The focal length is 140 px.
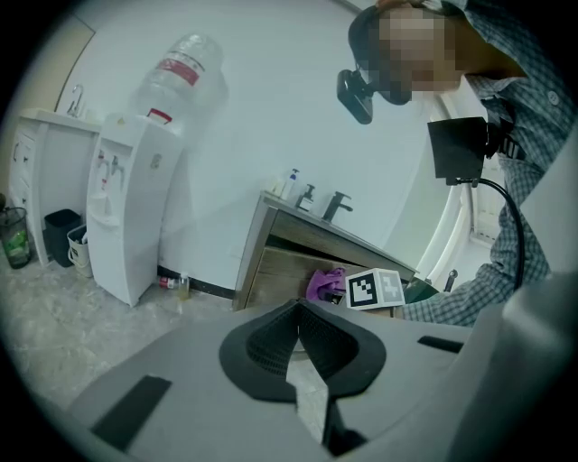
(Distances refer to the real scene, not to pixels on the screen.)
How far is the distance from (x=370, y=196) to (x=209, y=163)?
1.021 metres

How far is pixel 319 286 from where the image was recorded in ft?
1.109

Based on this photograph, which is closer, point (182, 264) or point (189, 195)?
point (189, 195)

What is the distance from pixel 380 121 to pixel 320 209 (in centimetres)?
80.6

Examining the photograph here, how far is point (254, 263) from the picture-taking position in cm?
28.6

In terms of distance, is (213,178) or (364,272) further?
(213,178)

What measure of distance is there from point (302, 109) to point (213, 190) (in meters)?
0.653

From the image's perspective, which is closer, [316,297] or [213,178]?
[316,297]

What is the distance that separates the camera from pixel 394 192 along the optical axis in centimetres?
93.8

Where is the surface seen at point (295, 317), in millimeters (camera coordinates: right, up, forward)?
(3, -69, 98)

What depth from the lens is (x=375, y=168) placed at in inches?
32.31

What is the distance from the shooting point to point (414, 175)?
3.149ft

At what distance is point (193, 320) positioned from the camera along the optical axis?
0.571 metres

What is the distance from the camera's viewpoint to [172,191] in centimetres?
57.2

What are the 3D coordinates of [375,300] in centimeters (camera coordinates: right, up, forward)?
(13.0, -11.1, 18.1)

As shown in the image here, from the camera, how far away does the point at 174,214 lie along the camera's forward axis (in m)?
0.606

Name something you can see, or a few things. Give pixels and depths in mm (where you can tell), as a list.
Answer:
- purple cloth (324, 284): 338 mm
- white water dispenser (127, 212)

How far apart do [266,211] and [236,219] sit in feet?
1.689
